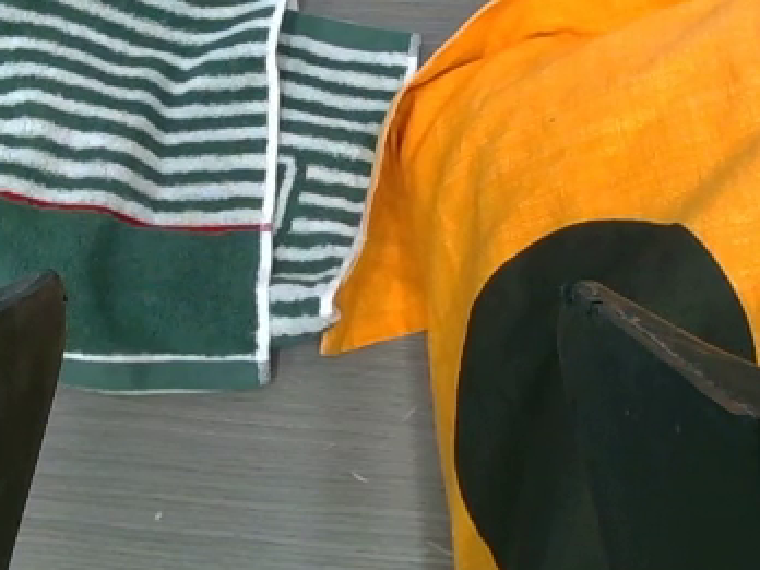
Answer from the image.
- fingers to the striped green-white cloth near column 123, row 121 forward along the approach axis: 23.3 cm.
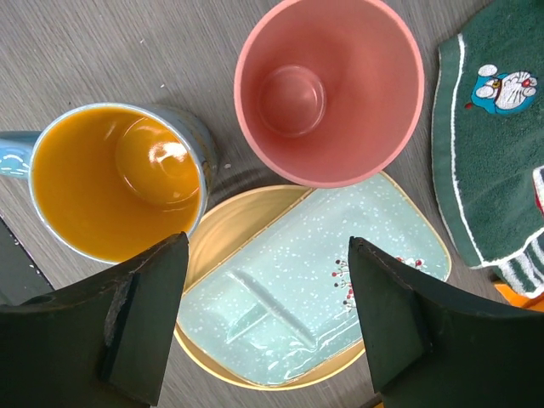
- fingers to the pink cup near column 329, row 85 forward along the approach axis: 15.8 cm.
